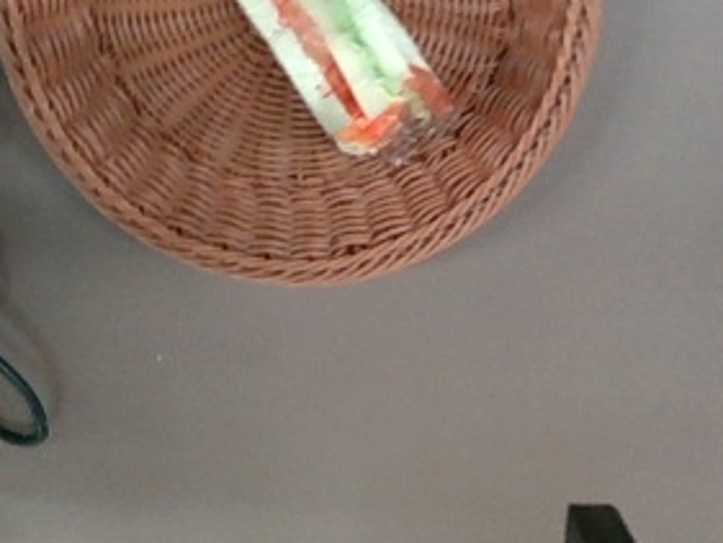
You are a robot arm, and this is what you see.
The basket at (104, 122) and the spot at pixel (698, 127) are 317 mm apart.
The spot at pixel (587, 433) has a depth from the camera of 606 mm.
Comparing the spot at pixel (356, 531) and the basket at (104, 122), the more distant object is the spot at pixel (356, 531).
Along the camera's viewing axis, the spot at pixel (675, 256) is 561 mm out.
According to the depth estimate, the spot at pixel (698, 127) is 533 mm from the camera.
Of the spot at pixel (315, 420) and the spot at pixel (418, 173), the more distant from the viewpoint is the spot at pixel (315, 420).
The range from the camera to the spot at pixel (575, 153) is 541 mm.
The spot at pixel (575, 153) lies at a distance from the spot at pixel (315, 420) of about 223 mm.
